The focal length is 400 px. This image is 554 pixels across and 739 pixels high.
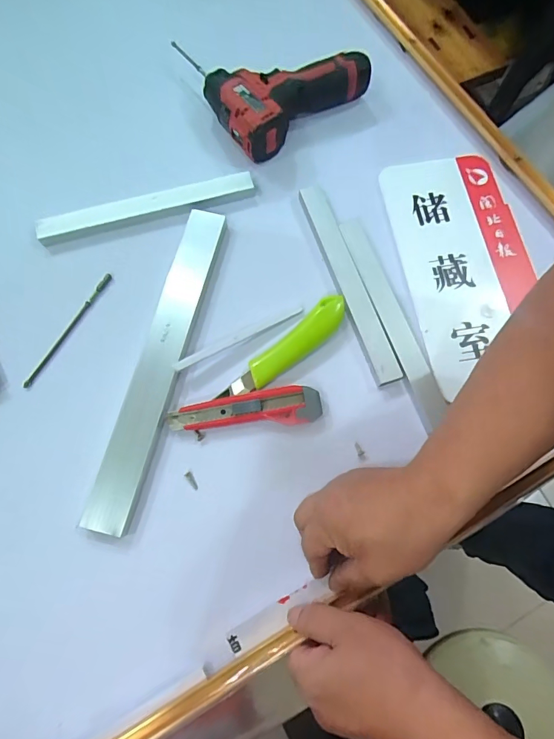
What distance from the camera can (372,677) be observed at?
26.6 cm

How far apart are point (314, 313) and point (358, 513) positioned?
0.211m

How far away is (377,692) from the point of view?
0.261 m

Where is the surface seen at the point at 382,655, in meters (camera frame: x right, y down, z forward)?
(0.072, 0.195, 0.273)

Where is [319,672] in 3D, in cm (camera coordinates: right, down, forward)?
(3.0, 21.8, 28.8)

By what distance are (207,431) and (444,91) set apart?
1.714 ft

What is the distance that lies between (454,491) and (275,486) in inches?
6.87

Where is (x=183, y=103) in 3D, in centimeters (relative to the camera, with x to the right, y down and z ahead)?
(-12.7, -36.2, 54.4)

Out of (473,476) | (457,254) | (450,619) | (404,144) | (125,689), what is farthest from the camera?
(450,619)

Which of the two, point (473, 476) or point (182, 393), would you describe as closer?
point (473, 476)

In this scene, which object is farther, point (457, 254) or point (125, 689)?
point (457, 254)

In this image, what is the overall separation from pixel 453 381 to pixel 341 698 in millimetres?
290

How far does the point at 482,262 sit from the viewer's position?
1.482ft

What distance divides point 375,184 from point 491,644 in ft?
3.808

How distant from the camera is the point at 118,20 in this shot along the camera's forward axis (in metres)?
0.684

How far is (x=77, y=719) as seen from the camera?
338mm

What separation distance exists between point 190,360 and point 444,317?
0.901 ft

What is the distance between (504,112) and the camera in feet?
3.900

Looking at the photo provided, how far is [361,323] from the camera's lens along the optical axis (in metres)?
0.428

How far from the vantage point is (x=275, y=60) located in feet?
3.144

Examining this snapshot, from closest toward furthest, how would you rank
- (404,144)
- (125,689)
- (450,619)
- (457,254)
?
(125,689) → (457,254) → (404,144) → (450,619)

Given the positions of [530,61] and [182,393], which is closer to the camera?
[182,393]

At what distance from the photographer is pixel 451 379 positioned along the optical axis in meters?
0.415
